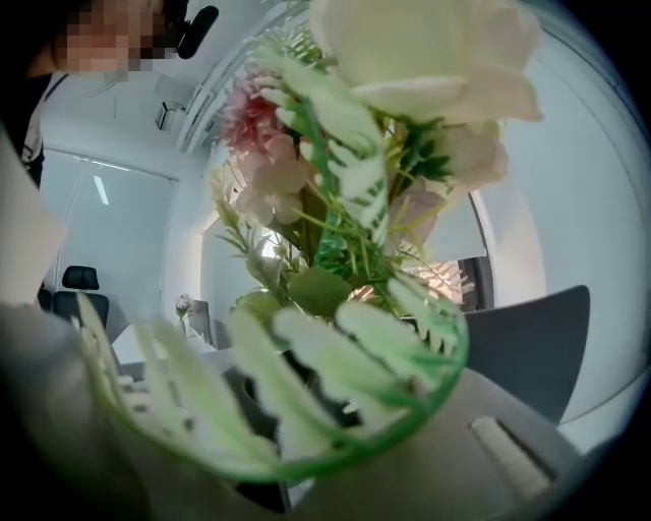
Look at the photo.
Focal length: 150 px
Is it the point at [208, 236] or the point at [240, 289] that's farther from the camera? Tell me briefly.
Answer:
The point at [208, 236] is the more distant one.
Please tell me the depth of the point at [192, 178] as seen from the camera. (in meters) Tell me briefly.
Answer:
1.40m or so.
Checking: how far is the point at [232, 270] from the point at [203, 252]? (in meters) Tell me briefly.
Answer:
Estimated: 0.84m.
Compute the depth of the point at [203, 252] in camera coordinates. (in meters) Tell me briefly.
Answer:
Maybe 1.35m.
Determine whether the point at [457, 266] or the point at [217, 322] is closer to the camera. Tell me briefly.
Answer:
The point at [457, 266], by the look of it.
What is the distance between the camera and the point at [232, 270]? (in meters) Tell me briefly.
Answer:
0.87m or so.
